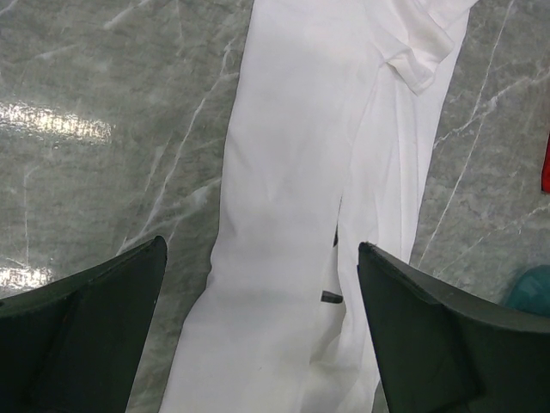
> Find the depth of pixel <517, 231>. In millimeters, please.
About 460 mm.
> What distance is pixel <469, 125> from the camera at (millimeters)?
It's about 396 mm away.
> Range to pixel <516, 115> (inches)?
It's about 17.2 in away.
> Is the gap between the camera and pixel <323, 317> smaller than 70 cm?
Yes.
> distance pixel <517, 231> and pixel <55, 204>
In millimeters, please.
It comes to 539 mm.
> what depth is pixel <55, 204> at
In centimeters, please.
Maybe 21.9 cm.
